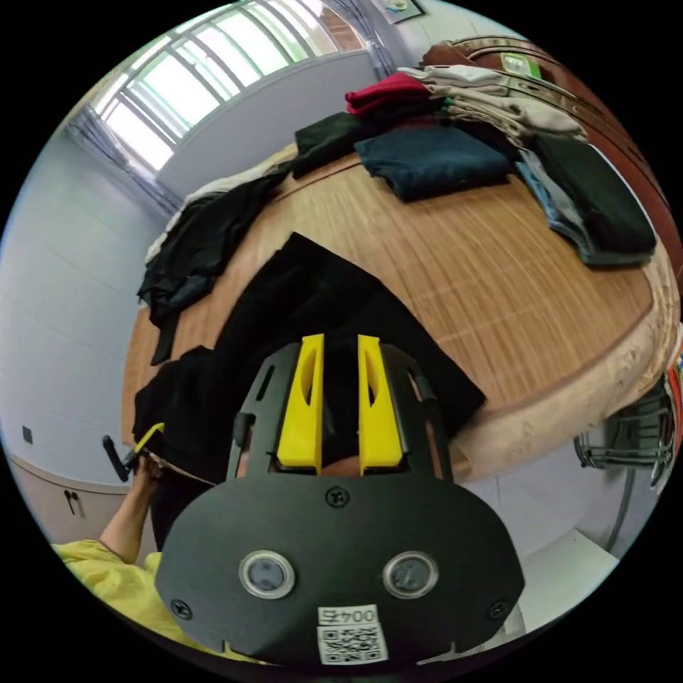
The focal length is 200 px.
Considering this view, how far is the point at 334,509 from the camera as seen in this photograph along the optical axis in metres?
0.042

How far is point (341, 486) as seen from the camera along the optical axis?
0.153 ft

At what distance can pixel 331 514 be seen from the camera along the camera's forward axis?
40mm

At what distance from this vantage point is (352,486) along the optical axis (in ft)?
0.152
